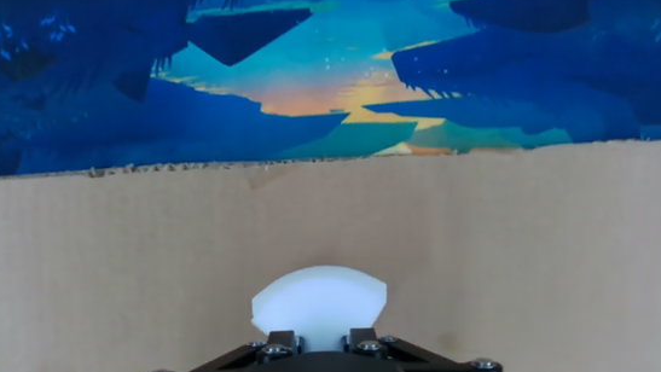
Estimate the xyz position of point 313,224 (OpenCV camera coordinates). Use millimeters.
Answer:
(-9, 21, 305)

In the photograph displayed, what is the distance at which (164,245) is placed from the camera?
0.30 metres

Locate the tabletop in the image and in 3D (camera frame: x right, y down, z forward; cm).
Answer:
[540, 253], at (12.0, 3.8, 31.3)

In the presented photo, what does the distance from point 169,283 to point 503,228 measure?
19.1 cm

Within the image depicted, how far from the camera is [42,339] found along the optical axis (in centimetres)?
29.5

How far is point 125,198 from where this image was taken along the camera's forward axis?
29.8cm

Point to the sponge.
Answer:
(320, 301)

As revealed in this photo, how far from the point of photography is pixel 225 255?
0.30m

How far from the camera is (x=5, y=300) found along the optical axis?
0.964 ft

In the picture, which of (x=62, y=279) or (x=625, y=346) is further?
(x=625, y=346)

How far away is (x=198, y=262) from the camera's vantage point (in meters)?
0.30

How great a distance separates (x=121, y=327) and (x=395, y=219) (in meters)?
0.16

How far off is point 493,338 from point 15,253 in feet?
0.88

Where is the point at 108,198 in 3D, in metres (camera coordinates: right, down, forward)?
(-0.121, 0.007, 0.297)

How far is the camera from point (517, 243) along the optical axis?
0.31 m

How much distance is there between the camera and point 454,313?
12.16 inches

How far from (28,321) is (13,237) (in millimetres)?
47
